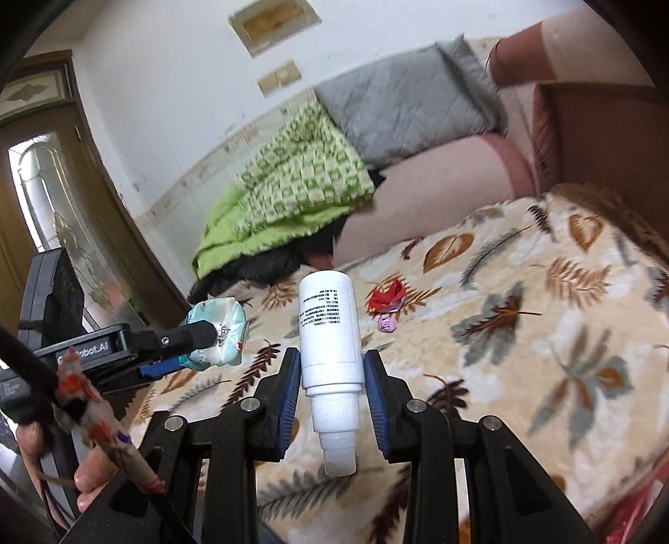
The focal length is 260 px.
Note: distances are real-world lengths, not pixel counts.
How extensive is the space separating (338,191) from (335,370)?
2.130 feet

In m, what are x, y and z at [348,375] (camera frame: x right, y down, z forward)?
(0.008, 0.037, 0.106)

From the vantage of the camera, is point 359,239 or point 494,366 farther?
point 359,239

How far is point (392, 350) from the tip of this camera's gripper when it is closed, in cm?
29.1

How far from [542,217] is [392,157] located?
0.474m

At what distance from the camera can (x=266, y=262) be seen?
771 millimetres

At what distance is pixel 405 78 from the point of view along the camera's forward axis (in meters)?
0.588

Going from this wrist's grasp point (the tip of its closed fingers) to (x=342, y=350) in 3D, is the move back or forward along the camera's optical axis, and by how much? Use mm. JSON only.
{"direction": "back", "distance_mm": 19}

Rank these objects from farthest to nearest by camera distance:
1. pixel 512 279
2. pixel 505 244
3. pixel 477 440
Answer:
pixel 505 244
pixel 512 279
pixel 477 440

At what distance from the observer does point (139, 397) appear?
60.2 centimetres

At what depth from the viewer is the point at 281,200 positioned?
0.725 m

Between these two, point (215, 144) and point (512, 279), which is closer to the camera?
point (512, 279)

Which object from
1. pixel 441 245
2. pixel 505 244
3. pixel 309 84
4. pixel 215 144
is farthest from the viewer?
pixel 215 144

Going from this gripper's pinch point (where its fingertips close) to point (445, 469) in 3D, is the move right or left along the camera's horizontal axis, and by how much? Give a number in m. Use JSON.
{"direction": "right", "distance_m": 0.030}

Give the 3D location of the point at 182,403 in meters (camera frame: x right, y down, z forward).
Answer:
(-0.350, 0.270, 0.495)

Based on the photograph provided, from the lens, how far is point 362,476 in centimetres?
23.7

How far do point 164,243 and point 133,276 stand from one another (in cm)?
28.0

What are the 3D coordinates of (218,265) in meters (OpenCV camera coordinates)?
(-0.365, -0.081, 0.787)

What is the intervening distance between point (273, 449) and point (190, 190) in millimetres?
1284

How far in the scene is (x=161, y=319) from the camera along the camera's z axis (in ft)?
3.718

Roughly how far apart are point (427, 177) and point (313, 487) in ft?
2.511

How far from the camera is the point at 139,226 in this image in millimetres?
1079

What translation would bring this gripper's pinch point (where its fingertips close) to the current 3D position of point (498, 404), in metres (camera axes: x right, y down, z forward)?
(0.195, 0.097, 0.100)

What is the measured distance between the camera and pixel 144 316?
1.043 meters

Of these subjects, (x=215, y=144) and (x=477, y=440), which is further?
(x=215, y=144)

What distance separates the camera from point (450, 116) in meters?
0.622

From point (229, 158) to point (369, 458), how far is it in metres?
1.135
